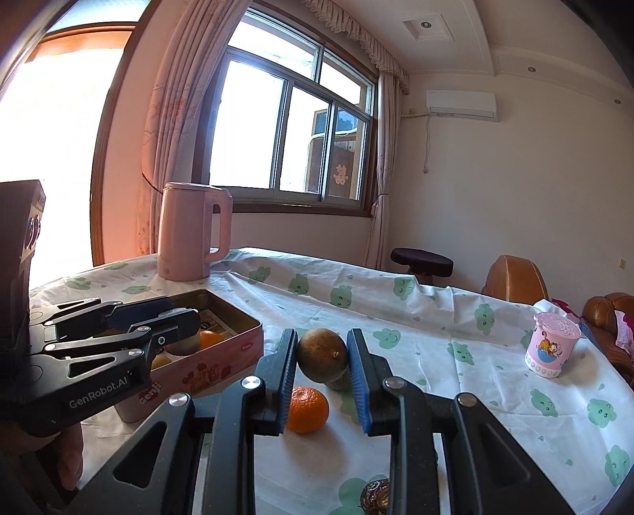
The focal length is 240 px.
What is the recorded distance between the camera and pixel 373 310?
17.17 inches

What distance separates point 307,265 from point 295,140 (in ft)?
4.85

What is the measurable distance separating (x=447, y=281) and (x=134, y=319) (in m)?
2.60

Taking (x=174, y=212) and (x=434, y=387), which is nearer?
(x=434, y=387)

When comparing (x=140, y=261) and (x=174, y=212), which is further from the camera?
(x=140, y=261)

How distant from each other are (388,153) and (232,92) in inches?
62.88

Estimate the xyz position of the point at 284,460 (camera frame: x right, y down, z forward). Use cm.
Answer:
(-2.8, 15.2, 15.3)

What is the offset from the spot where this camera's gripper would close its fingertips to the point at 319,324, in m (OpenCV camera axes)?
(-0.001, 0.046, 0.257)

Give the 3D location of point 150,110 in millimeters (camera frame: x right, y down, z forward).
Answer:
(-757, -726, 704)

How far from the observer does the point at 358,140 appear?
2193 mm

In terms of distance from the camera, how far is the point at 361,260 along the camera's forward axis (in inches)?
98.46

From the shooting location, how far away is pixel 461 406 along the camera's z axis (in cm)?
6.0

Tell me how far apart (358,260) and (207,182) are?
65.76 inches

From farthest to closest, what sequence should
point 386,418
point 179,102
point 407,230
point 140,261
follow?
point 407,230
point 179,102
point 140,261
point 386,418

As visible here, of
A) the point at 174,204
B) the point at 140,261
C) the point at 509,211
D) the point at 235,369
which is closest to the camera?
the point at 235,369

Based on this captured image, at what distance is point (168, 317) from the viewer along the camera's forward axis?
0.13 metres

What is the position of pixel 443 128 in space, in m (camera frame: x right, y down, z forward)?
(1.314, -1.535, 2.016)

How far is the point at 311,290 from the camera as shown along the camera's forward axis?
487mm

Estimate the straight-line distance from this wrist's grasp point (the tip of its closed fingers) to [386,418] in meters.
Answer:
0.07

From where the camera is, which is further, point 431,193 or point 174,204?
point 431,193

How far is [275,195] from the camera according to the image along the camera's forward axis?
1.58 metres

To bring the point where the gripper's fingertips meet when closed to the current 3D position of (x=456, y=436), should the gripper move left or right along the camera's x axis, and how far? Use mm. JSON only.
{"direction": "right", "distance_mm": 41}

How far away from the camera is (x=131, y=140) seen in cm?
72.9

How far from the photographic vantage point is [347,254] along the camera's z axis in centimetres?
228.5

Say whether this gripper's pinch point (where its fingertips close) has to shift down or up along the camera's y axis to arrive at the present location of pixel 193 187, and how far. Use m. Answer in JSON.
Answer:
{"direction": "up", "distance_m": 0.217}

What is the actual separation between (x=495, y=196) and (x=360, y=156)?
1427 mm

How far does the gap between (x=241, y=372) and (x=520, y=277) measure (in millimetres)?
1404
